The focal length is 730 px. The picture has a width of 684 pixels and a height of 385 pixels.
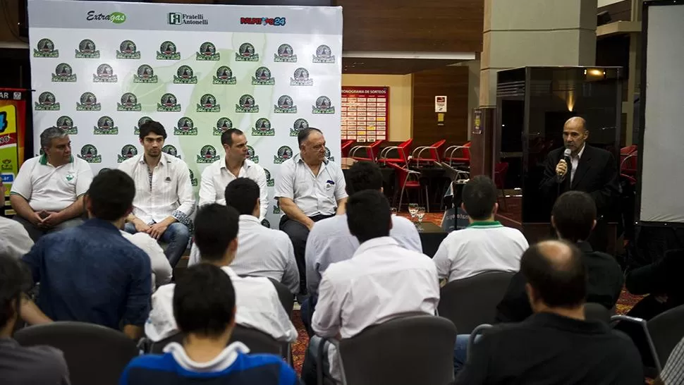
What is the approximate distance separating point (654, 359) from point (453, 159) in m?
10.5

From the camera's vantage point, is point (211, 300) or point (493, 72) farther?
point (493, 72)

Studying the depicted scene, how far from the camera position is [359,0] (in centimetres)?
901

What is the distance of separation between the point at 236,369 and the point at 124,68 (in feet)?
16.5

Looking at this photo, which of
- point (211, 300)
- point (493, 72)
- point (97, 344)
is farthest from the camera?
point (493, 72)

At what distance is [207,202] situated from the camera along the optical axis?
5.82 m

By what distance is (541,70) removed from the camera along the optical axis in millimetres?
6871

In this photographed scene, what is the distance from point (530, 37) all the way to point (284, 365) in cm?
705

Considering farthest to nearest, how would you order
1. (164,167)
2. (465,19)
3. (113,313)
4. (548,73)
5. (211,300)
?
(465,19)
(548,73)
(164,167)
(113,313)
(211,300)

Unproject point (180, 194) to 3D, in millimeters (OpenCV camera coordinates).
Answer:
(-1270, 19, 5750)

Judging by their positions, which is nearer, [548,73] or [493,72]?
[548,73]

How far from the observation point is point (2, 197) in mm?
4703

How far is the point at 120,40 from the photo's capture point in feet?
20.4

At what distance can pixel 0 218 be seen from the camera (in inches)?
147

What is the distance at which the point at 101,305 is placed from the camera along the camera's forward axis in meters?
2.85

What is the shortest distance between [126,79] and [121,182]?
11.4ft

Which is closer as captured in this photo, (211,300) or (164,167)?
(211,300)

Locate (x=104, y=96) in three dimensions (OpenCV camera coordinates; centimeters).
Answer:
(-202, -81, 621)

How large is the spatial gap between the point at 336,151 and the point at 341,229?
2.80m

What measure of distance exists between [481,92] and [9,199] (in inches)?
206

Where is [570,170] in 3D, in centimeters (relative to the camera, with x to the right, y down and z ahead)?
(186, -18, 594)

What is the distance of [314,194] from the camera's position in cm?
592

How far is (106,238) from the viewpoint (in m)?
2.89
